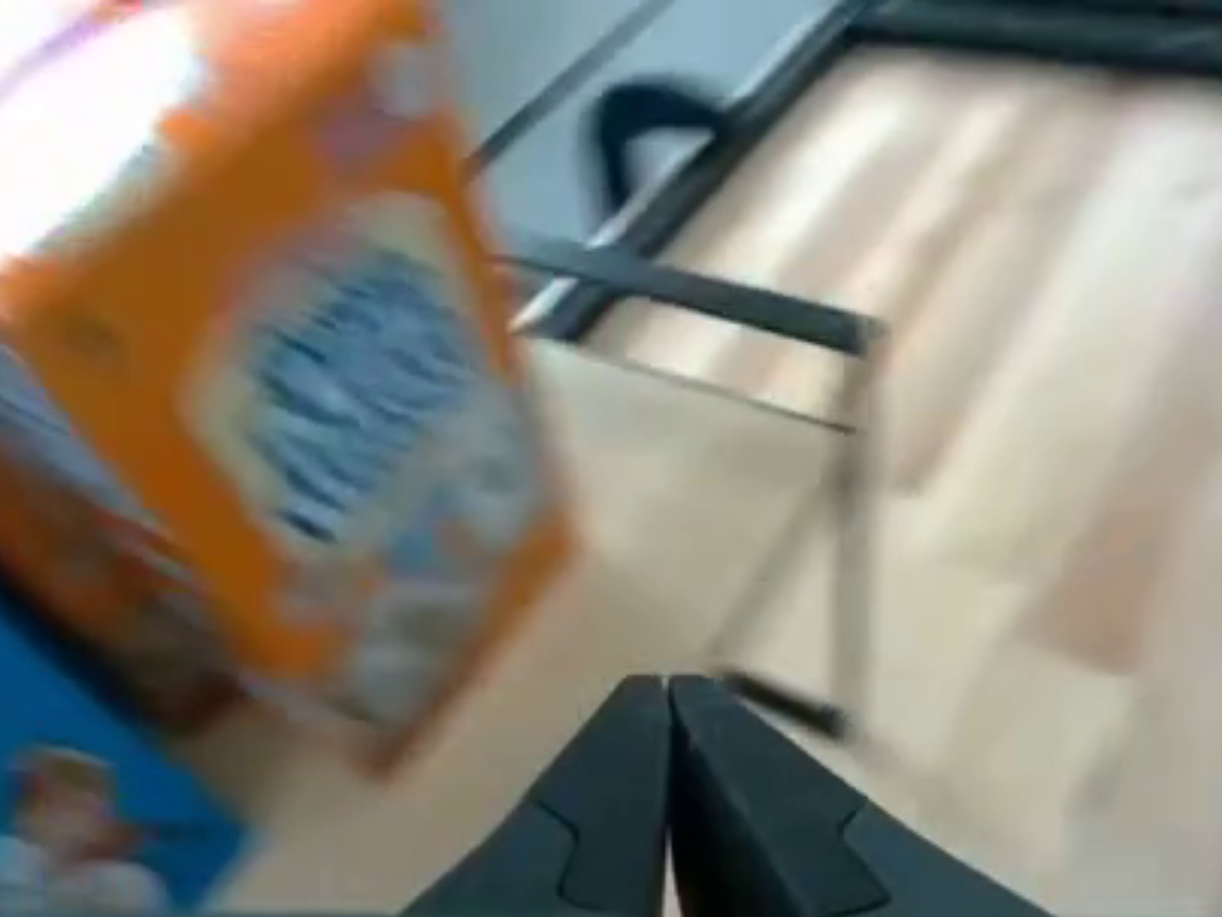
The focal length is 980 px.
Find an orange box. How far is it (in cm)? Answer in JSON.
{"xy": [176, 267], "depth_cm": 11.7}
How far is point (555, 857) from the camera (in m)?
0.065
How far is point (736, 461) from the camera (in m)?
0.230
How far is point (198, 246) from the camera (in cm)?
11.8
